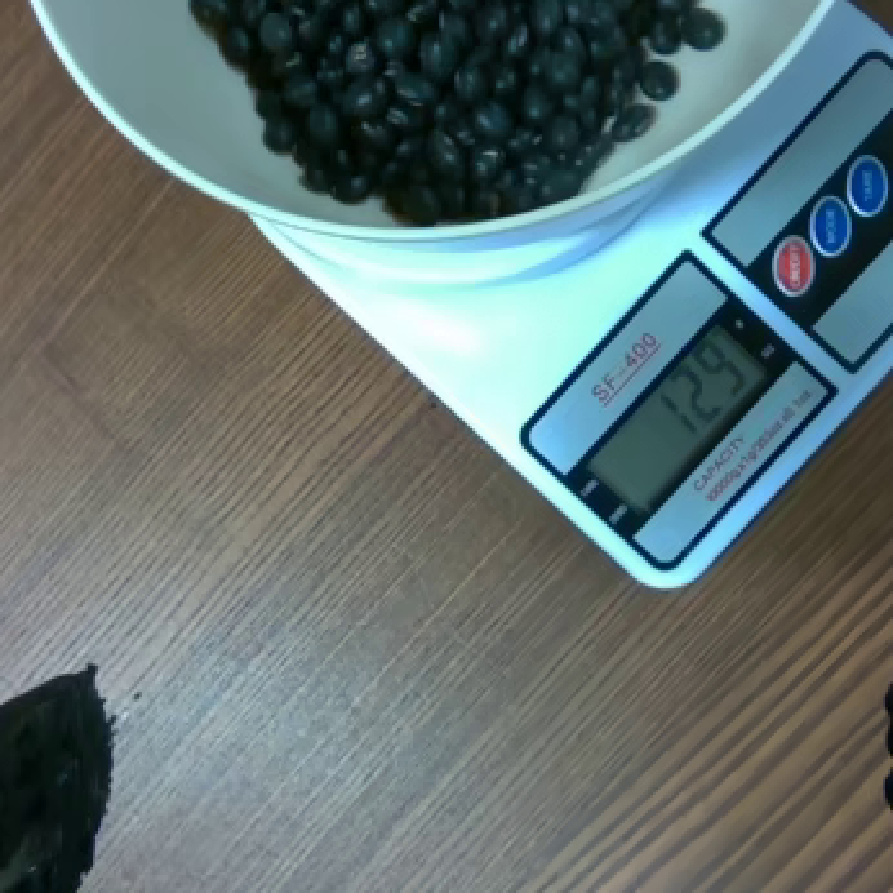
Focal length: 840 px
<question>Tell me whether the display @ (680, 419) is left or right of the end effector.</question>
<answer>Right.</answer>
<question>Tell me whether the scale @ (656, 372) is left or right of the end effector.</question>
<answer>Right.</answer>
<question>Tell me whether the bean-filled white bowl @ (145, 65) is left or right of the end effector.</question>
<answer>Left.</answer>
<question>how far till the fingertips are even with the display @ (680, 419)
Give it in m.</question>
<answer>Approximately 0.131 m.</answer>
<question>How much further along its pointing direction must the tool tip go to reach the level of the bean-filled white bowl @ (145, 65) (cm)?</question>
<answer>Approximately 12.6 cm.</answer>
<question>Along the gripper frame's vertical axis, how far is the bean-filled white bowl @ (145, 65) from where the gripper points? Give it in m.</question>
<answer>Up: 0.064 m.</answer>
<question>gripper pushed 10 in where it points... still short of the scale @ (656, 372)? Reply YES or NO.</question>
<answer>NO.</answer>
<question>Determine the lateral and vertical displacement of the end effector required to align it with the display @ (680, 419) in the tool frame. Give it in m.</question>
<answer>Right: 0.043 m, down: 0.023 m.</answer>
